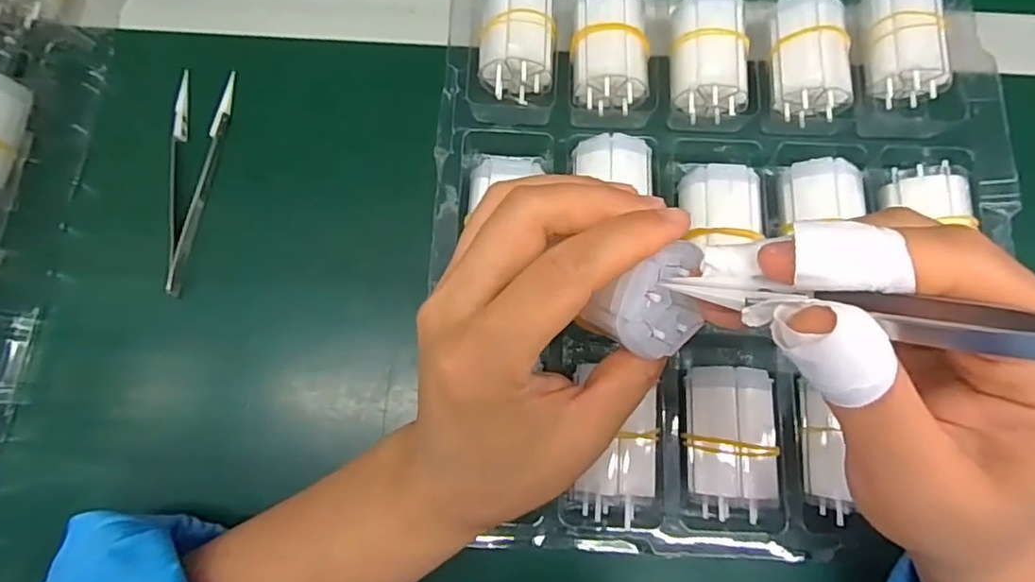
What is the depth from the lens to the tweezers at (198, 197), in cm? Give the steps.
Edge pixels: (234, 72), (168, 296)
Real size across the line of sight ≈ 12.3 cm
Size in the image = √((234 − 168)² + (296 − 72)²) = 234 px
Focal length ≈ 590 px
Distance = focal length × real size ÷ size in the image = 590 × 12.3 ÷ 234 = 31.0 cm
